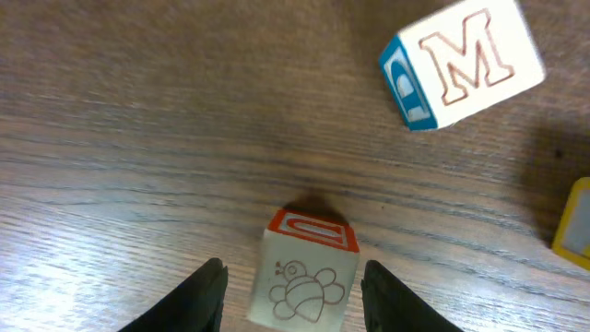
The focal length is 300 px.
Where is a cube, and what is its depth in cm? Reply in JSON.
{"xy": [459, 61], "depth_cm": 8.3}
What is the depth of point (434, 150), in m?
0.11
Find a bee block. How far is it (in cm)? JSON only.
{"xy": [310, 247], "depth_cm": 9.2}
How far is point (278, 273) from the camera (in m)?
0.09
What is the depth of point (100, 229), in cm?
13.0
